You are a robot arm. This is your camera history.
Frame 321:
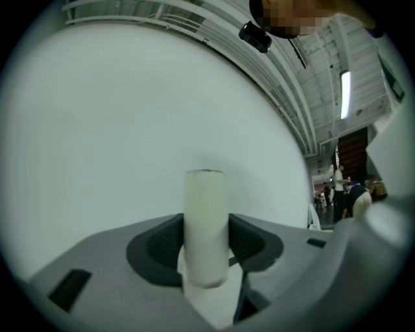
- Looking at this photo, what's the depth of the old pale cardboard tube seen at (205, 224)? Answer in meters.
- 0.091 meters
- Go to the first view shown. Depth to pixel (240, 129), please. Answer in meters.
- 0.428 meters
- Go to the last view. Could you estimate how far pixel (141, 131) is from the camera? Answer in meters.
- 0.201 meters
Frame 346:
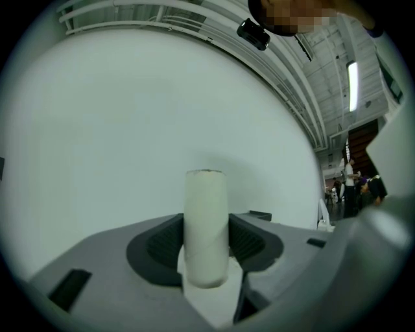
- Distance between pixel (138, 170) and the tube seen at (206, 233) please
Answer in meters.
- 0.209 meters
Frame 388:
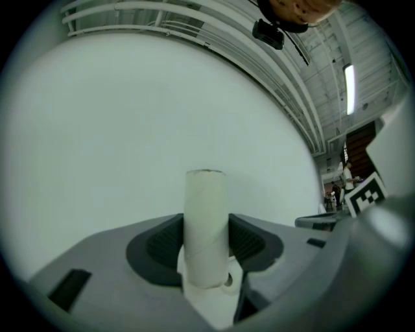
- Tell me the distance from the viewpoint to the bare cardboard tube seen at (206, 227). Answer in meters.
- 0.090 meters
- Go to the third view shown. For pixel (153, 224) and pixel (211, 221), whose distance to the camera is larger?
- Pixel (211, 221)
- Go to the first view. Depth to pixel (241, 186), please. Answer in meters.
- 0.331 meters
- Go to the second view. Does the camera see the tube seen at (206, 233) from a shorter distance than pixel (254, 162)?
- Yes
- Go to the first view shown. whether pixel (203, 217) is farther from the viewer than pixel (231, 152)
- No
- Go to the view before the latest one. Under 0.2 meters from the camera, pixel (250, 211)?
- No
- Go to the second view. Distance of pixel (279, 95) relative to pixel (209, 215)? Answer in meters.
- 1.884 meters
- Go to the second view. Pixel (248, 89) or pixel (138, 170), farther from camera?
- Pixel (248, 89)
